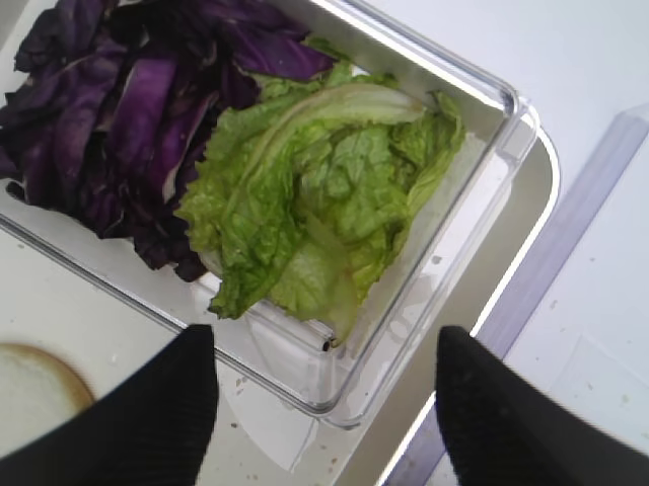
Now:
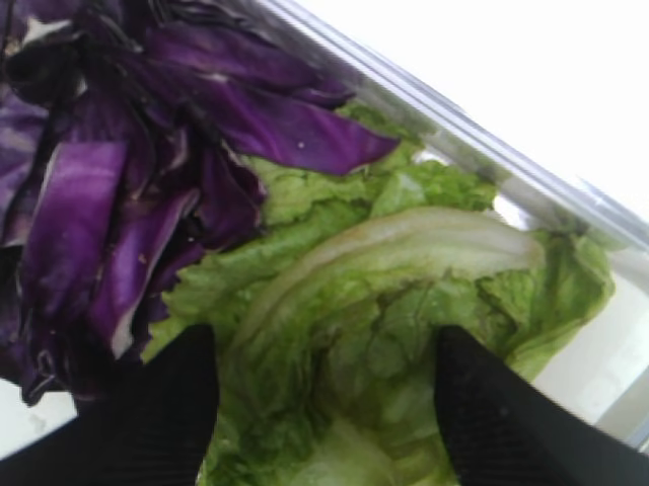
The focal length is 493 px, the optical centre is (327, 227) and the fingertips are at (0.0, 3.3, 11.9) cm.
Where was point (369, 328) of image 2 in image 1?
[326, 161]
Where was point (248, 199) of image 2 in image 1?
[250, 92]
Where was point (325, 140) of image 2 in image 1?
[295, 59]
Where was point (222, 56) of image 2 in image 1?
[234, 8]
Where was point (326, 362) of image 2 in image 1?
[301, 185]
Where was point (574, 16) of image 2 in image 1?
out of view
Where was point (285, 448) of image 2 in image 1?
[278, 244]
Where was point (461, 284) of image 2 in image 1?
[378, 130]
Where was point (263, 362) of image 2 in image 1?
[262, 185]
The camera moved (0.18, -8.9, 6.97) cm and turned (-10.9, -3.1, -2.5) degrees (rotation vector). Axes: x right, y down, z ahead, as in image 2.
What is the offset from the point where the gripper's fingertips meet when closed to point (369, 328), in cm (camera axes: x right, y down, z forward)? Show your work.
In image 1: (326, 161)
Lens distortion: small
Corrected for the turn = (326, 161) rotated by (10.9, 3.1, 2.5) degrees = (358, 62)
Shift in y = 62 - 328 = -266 px
Pixels from centre = 62 - 227 = -165 px
Depth = (focal length × move down - pixels from centre × move ahead) / shift = (493 × (-8.9) - (-165) × 6.97) / (-266) = (-4387.7 - (-1150.05)) / (-266) = -3237.65 / (-266) = 12.2 cm
Right of the camera = (x - centre x) × depth / focal length = (369 - 327) × 12.2 / 493 = 1.0 cm
Down from the camera = (y - centre y) × depth / focal length = (328 - 227) × 12.2 / 493 = 2.5 cm
Offset = (right, down, depth) - fingertips = (1.0, 2.5, 12.2) - (0.0, 3.3, 11.9) = (1.0, -0.8, 0.3) cm
Would closing now pinch that exact spot? maybe
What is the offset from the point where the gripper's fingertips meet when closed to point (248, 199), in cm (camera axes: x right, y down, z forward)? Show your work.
In image 1: (250, 92)
Lens distortion: small
Corrected for the turn = (250, 92) rotated by (10.9, 3.1, 2.5) degrees = (281, -17)
Shift in y = -17 - 199 = -216 px
Pixels from centre = -17 - 227 = -244 px
Depth = (focal length × move down - pixels from centre × move ahead) / shift = (493 × (-8.9) - (-244) × 6.97) / (-216) = (-4387.7 - (-1700.68)) / (-216) = -2687.02 / (-216) = 12.4 cm
Right of the camera = (x - centre x) × depth / focal length = (248 - 327) × 12.4 / 493 = -2.0 cm
Down from the camera = (y - centre y) × depth / focal length = (199 - 227) × 12.4 / 493 = -0.7 cm
Offset = (right, down, depth) - fingertips = (-2.0, -0.7, 12.4) - (0.0, 3.3, 11.9) = (-2.0, -4.0, 0.5) cm
Would closing now pinch that exact spot? no
